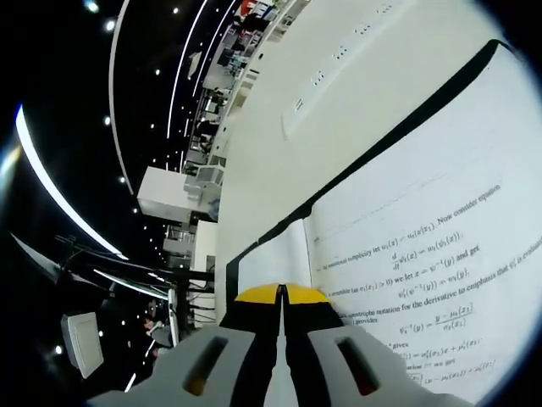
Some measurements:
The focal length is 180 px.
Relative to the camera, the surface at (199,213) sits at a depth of 394.7 cm.
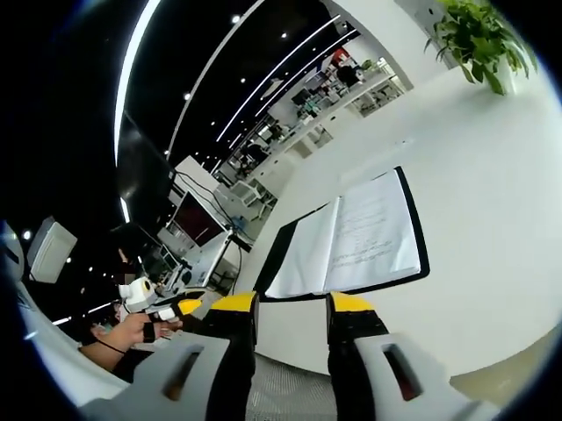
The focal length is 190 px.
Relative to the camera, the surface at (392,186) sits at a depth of 38.3 cm.
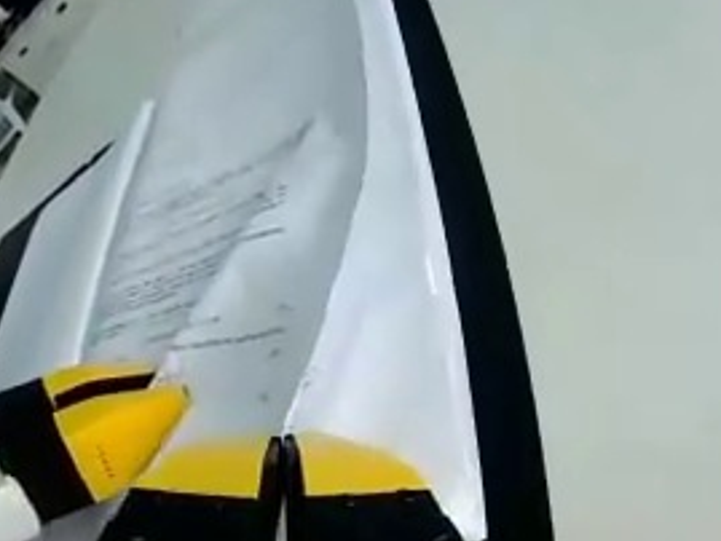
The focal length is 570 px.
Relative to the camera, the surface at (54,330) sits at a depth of 28.6 cm.
